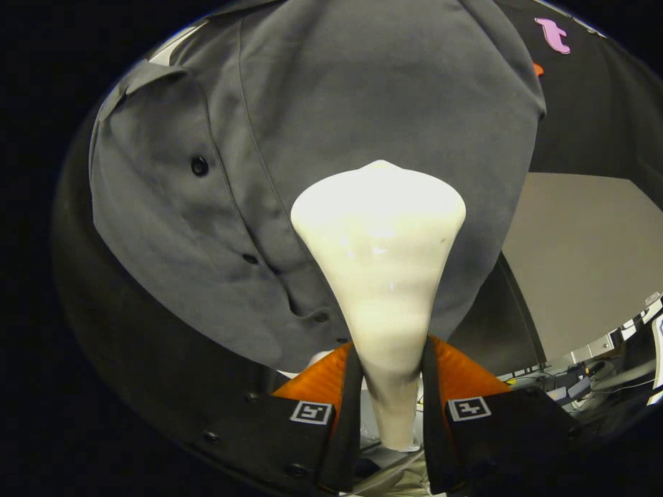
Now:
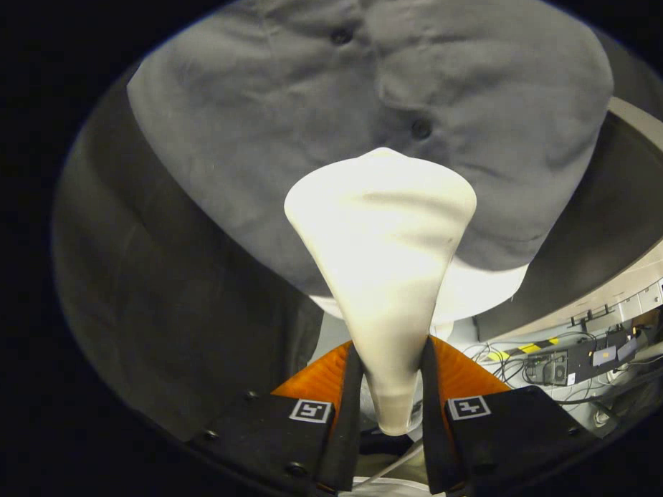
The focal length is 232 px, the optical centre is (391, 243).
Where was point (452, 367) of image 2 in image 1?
on the gripper
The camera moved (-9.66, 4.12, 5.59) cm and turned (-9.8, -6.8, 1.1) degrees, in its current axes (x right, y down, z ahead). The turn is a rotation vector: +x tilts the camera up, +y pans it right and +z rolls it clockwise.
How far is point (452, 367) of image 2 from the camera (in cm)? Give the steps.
In image 1: it moves with the camera, so can't triangulate
Depth ≈ 9.9 cm
